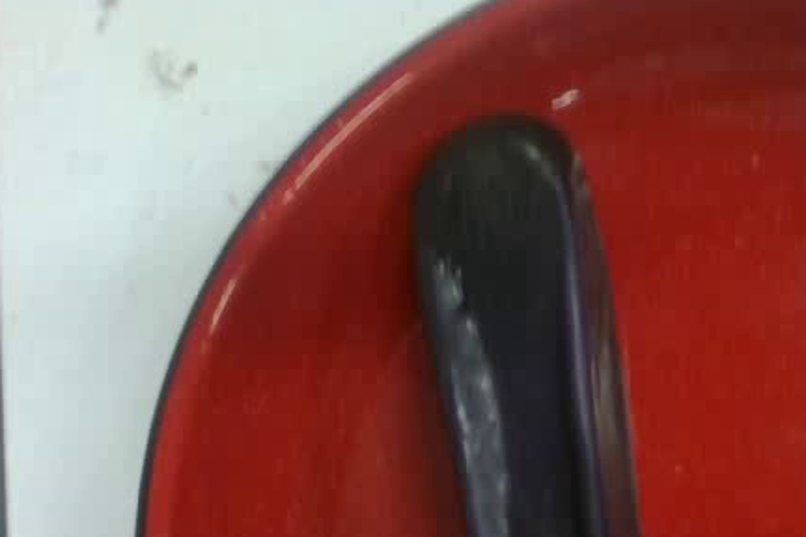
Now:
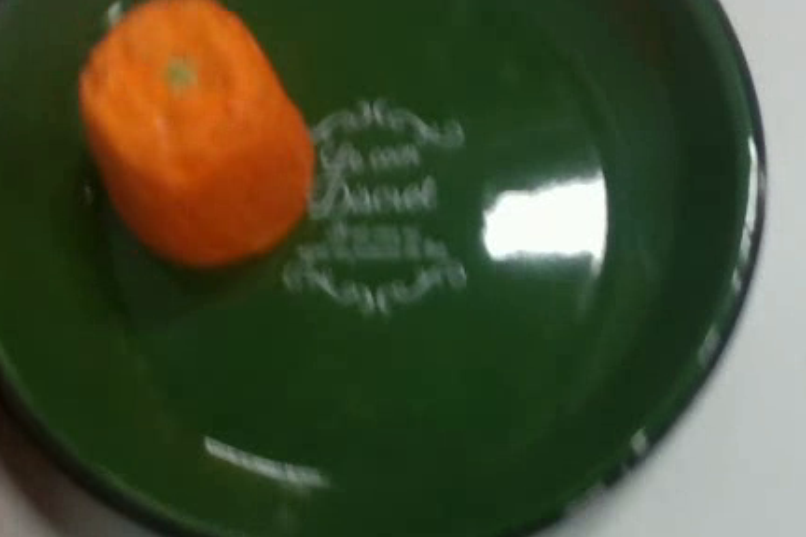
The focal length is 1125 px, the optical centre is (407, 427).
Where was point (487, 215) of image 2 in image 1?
out of view
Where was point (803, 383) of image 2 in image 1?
out of view
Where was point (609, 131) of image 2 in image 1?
out of view
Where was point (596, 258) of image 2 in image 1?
out of view
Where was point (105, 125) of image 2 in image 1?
out of view
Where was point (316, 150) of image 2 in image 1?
out of view
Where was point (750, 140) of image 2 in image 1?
out of view
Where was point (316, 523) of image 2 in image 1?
out of view
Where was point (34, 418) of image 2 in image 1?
out of view
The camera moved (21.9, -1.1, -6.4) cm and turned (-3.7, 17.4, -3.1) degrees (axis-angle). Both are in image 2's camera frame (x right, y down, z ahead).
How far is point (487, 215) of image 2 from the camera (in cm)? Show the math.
In image 1: out of view, so can't triangulate
Depth by eye: about 33.3 cm
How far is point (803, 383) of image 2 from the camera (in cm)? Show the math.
In image 1: out of view, so can't triangulate
Depth by eye: about 32.9 cm
